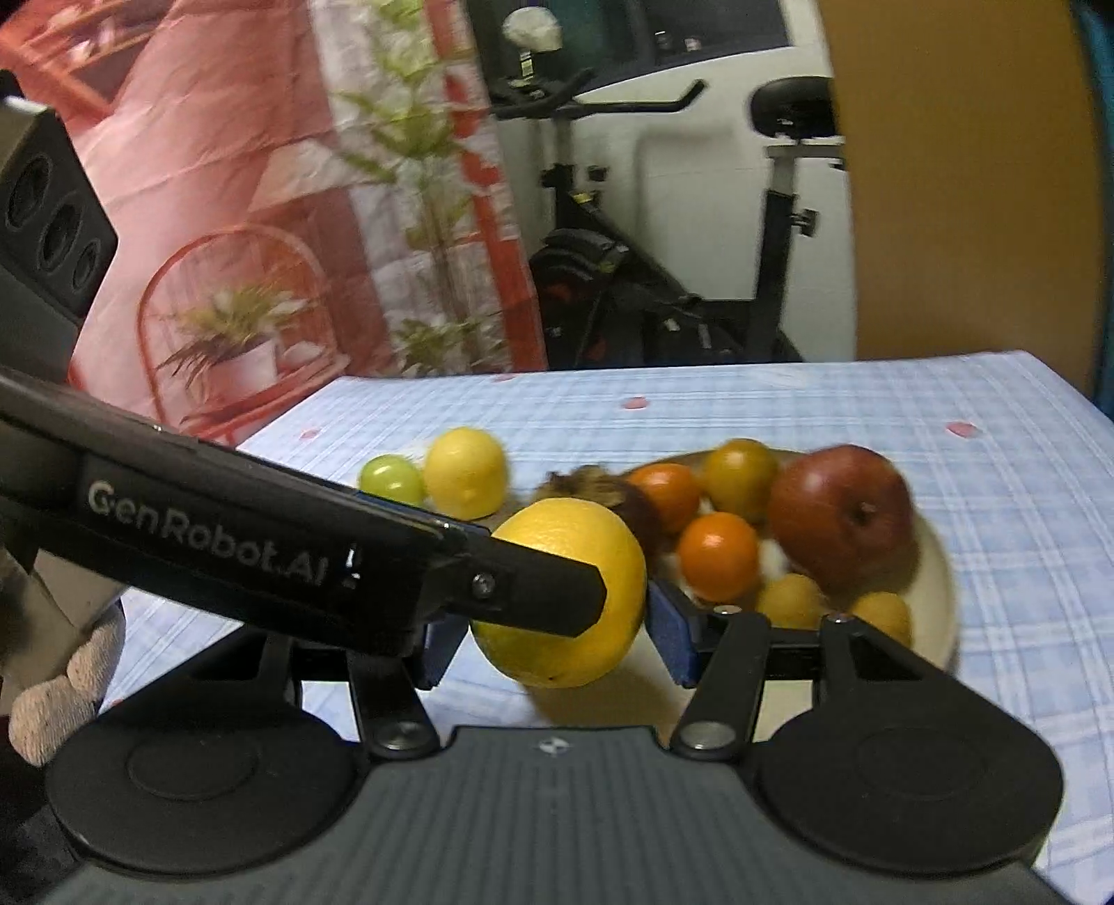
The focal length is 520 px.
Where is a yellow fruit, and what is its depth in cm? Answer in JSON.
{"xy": [466, 463], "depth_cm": 30.4}
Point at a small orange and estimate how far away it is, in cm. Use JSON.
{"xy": [717, 548], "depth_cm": 20.6}
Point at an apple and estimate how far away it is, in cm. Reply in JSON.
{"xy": [841, 507], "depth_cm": 18.4}
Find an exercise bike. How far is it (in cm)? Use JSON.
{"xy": [613, 309], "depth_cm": 125.9}
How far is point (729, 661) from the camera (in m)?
0.077
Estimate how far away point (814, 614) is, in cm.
18.0
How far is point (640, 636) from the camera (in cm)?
21.0
